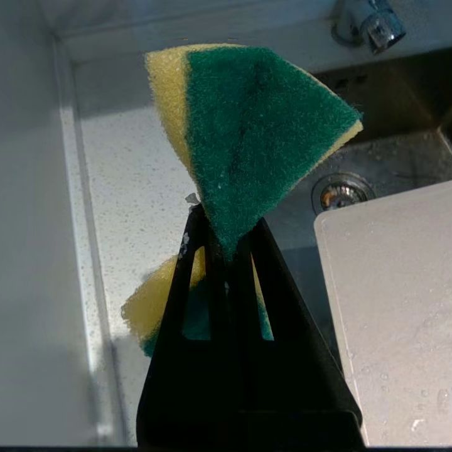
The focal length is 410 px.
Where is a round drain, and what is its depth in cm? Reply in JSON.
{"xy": [342, 189], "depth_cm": 76.0}
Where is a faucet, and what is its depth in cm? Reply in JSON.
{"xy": [384, 29], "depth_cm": 53.8}
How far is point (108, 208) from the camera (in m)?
0.51
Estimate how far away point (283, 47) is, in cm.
60.8
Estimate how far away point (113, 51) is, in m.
0.60
